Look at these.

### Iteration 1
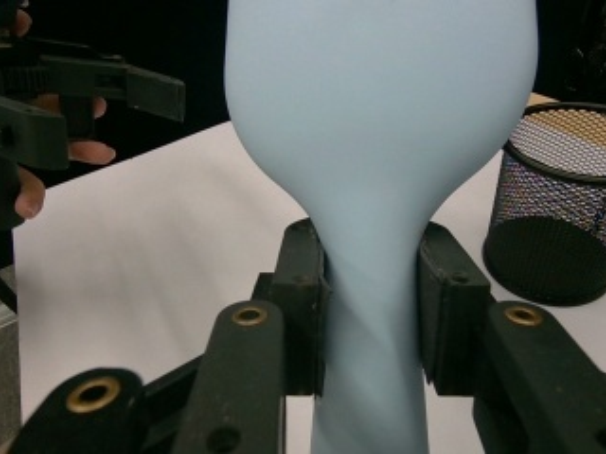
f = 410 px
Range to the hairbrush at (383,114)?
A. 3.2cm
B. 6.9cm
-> B
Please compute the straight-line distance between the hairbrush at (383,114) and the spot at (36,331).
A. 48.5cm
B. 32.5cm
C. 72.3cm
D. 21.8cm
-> B
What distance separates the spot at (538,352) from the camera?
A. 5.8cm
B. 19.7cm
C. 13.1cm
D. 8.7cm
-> A

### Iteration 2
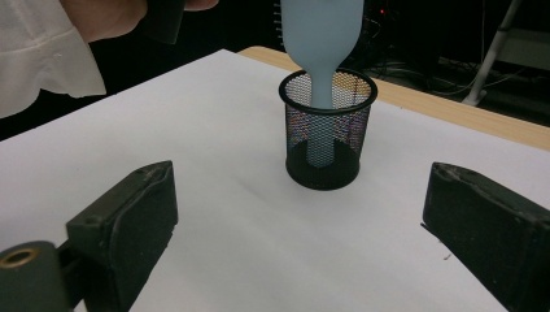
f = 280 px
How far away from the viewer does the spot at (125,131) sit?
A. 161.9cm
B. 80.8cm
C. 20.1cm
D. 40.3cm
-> D
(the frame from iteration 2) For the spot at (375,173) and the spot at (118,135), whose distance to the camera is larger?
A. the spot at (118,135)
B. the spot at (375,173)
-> A
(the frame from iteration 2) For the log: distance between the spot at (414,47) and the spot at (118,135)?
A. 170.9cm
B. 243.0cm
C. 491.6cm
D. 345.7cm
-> A
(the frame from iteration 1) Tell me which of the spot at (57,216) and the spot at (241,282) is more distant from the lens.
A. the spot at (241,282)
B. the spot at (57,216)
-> B
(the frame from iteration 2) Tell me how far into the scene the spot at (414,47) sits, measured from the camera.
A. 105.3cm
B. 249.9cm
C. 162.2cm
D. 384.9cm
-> C
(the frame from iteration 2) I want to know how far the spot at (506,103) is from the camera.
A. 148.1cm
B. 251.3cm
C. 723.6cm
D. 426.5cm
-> A
